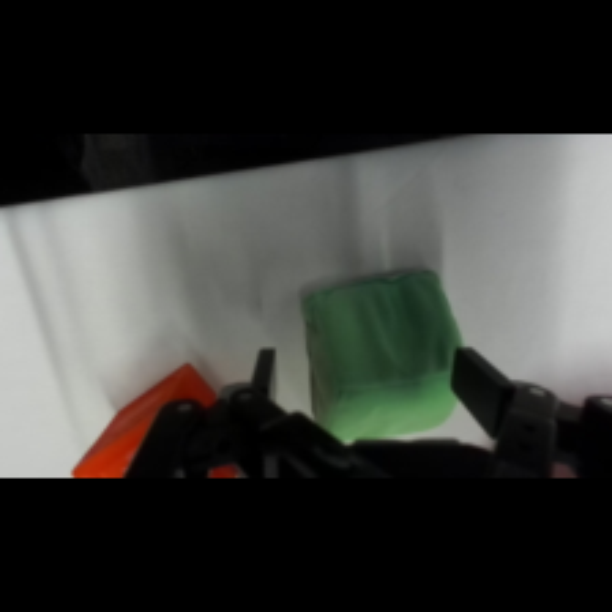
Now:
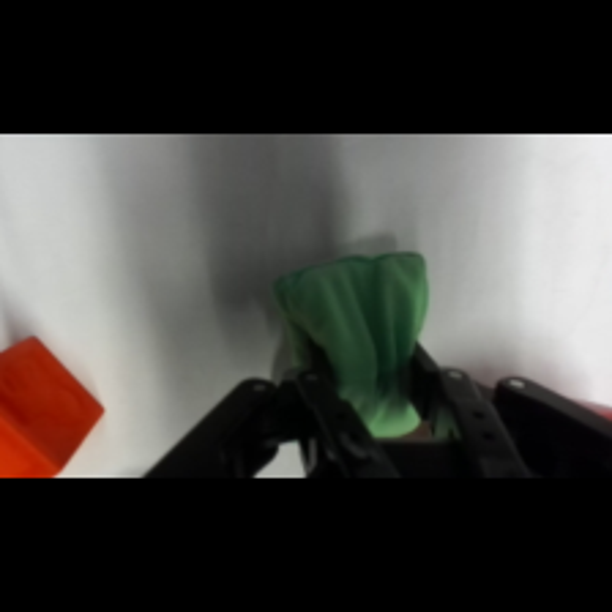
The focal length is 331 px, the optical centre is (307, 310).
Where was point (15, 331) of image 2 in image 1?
[176, 358]
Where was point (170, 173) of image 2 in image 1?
[307, 219]
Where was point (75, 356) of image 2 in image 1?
[222, 378]
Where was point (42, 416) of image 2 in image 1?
hidden
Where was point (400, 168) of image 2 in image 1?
[513, 201]
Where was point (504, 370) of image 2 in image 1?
[601, 388]
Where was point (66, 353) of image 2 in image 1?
[215, 376]
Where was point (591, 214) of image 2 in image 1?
out of view
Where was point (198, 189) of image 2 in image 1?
[330, 232]
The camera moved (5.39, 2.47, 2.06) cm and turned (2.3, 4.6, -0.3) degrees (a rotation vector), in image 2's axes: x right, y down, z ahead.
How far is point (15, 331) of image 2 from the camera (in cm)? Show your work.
Match in image 1: (176, 358)
Lens distortion: small
Without the rotation = (176, 358) rotated by (-2.3, -4.6, 0.3) degrees = (143, 373)
Parallax in x = 143 - 15 = 128 px
Pixels from centre = 143 - 307 = -164 px
Depth = (focal length * move right - pixels from centre * move ahead) / parallax = (331 * 5.39 - (-164) * 2.06) / 128 = (1784.09 - (-337.84)) / 128 = 2121.93 / 128 = 16.6 cm
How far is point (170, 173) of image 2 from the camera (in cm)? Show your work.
Match in image 1: (307, 219)
Lens distortion: small
Without the rotation = (307, 219) rotated by (-2.3, -4.6, 0.3) degrees = (281, 233)
Parallax in x = 281 - 170 = 111 px
Pixels from centre = 281 - 307 = -26 px
Depth = (focal length * move right - pixels from centre * move ahead) / parallax = (331 * 5.39 - (-26) * 2.06) / 111 = (1784.09 - (-53.56)) / 111 = 1837.65 / 111 = 16.6 cm
